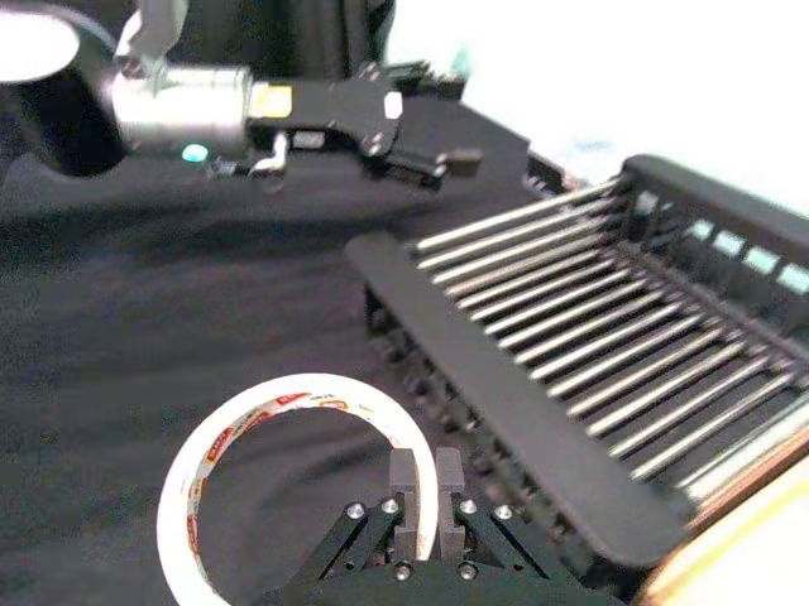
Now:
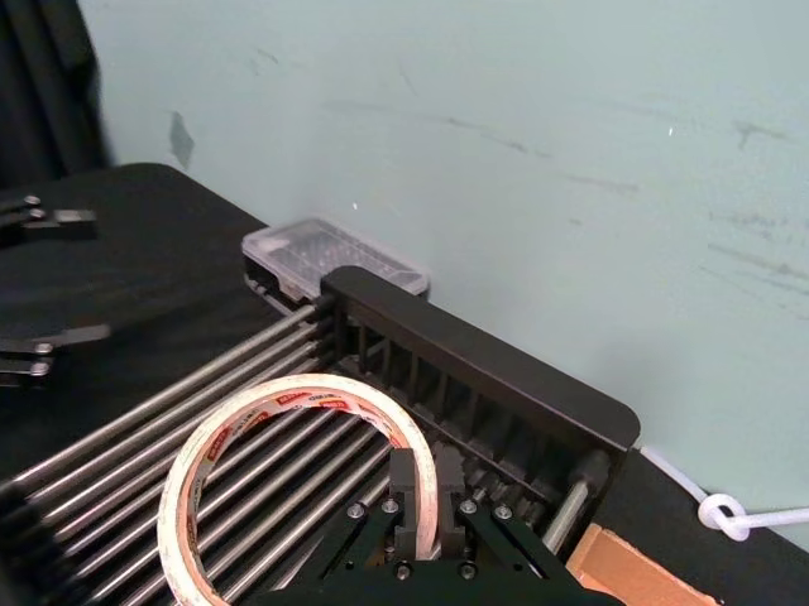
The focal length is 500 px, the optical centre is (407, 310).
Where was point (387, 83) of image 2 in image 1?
out of view
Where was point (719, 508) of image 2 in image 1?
out of view
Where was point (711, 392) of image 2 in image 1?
out of view
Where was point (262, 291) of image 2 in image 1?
[540, 187]
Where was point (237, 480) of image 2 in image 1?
[536, 307]
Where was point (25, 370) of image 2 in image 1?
[432, 171]
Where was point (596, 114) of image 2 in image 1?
out of view
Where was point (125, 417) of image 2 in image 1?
[480, 226]
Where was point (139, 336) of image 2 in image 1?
[439, 207]
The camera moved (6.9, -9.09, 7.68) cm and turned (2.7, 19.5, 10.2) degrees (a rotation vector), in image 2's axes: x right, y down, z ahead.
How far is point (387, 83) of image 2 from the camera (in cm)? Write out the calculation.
Match in image 1: out of view, so can't triangulate
Depth by eye ≈ 37.4 cm
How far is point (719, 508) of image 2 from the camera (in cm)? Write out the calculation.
Match in image 1: out of view, so can't triangulate
Depth by eye ≈ 30.7 cm
